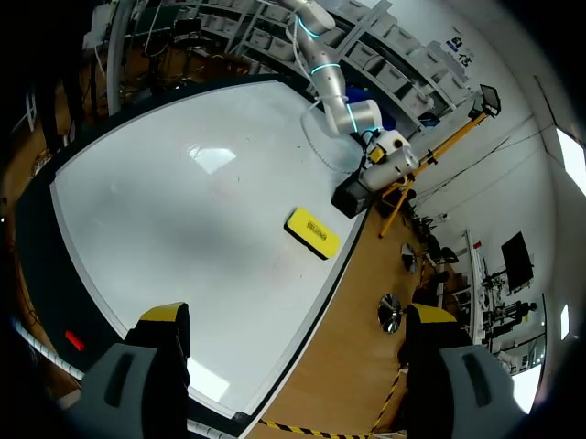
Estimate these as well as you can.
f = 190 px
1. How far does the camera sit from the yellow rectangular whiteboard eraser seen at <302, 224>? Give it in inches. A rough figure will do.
14 in
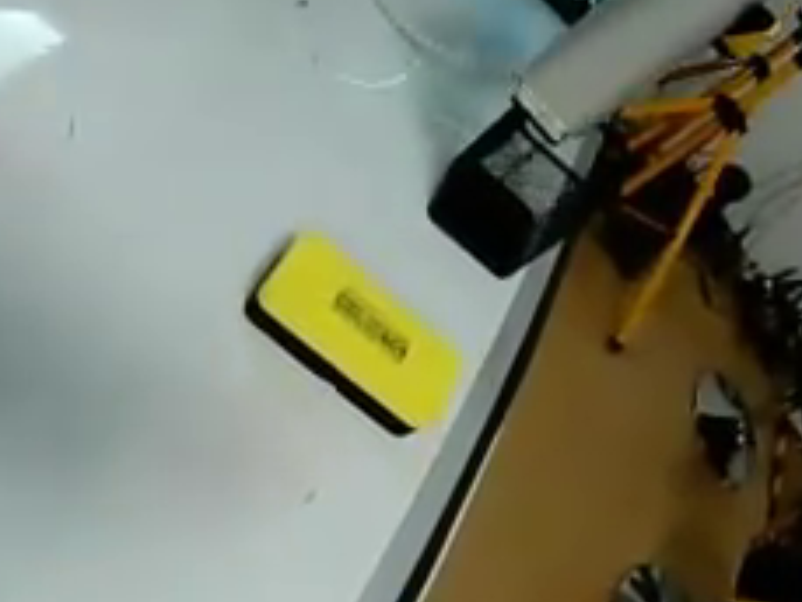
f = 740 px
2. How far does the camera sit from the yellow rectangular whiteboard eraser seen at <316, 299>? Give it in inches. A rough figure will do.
14 in
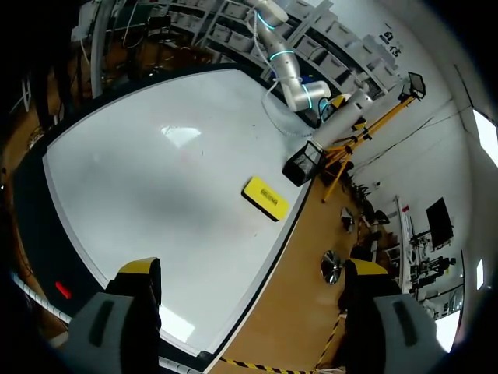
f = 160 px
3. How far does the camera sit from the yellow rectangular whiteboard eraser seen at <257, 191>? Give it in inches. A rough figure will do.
14 in
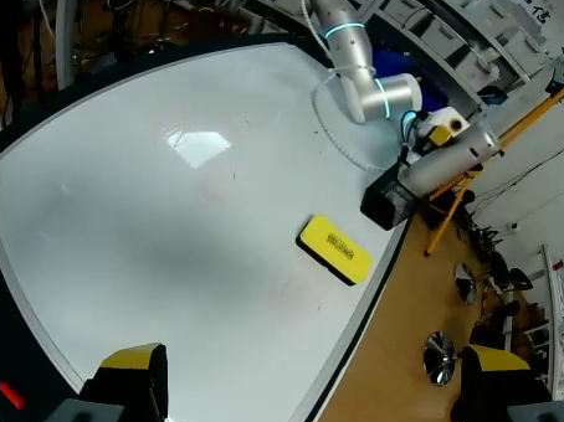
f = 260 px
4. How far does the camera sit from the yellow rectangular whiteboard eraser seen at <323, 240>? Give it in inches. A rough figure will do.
14 in
